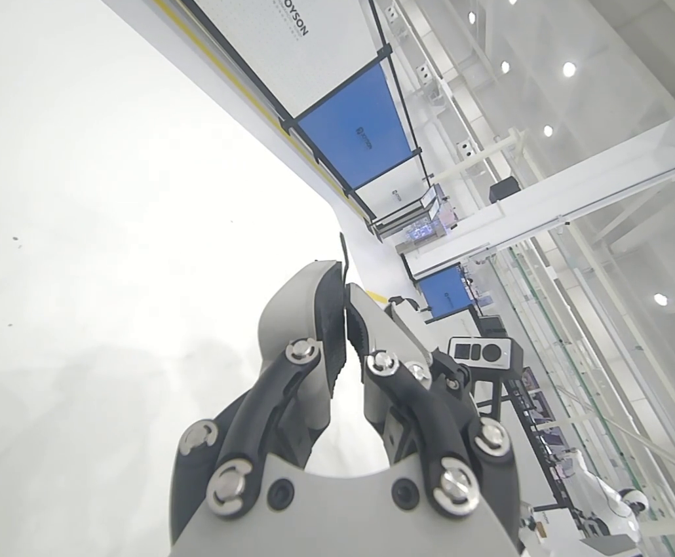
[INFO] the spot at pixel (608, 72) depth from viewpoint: 2.90 m.
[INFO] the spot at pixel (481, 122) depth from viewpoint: 4.85 m.
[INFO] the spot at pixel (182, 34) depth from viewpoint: 1.57 m.
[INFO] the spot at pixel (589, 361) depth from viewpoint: 4.45 m.
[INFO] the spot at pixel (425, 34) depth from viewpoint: 4.98 m.
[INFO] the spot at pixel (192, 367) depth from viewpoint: 0.23 m.
